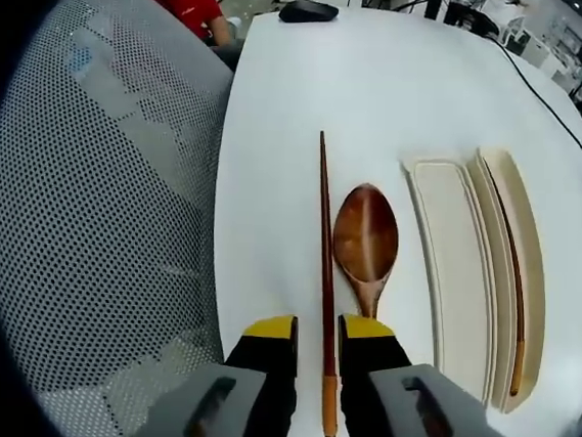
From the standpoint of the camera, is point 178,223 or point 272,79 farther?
point 272,79

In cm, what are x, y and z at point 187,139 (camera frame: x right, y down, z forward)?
(-9.5, -7.1, 17.2)

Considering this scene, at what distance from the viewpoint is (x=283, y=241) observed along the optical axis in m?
0.143

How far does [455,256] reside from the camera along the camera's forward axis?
0.392ft

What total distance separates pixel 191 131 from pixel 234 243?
0.116m

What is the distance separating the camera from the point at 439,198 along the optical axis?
13.4 cm

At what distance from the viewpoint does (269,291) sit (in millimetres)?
134

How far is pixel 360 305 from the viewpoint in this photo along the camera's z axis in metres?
0.119

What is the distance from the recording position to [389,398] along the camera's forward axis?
0.141 feet

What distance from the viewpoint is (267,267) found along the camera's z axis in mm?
139

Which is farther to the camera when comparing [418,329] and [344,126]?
[344,126]

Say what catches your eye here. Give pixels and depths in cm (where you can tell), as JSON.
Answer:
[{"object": "brown wooden spoon", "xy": [365, 236], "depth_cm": 12.0}, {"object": "white table", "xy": [281, 134], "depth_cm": 17.1}, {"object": "cutlery case", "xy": [508, 236]}, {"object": "dark wooden chopstick", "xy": [324, 247], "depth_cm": 13.6}, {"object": "grey mesh chair", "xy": [97, 236]}, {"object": "cream lid", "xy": [447, 277], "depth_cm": 11.7}]

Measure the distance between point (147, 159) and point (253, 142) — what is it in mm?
88

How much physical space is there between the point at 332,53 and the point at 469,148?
0.191m

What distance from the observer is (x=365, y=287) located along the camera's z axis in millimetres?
118

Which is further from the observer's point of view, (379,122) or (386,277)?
(379,122)

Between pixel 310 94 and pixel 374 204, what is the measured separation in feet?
0.424

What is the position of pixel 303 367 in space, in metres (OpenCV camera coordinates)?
(0.006, 0.096, 0.115)
